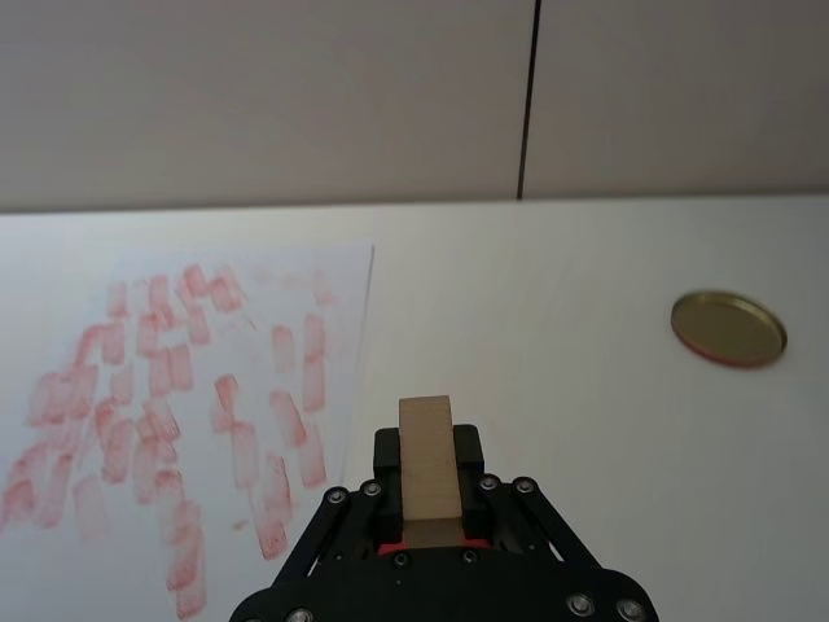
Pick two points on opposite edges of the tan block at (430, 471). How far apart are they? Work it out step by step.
Physical size ~ 1.7 cm
Opposite edges: (401, 473), (458, 470)
Apparent size = sqrt((458 - 401)**2 + (473 - 470)**2) = 57 px
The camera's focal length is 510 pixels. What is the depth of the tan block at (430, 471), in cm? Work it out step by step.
Depth = focal length * physical size / apparent size = 510 * 1.7 / 57 = 15.2 cm
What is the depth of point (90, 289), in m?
0.38
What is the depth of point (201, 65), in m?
0.37
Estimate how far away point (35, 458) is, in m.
0.28
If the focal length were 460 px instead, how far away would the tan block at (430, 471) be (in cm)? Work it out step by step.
Depth = focal length * physical size / apparent size = 460 * 1.7 / 57 = 13.7 cm
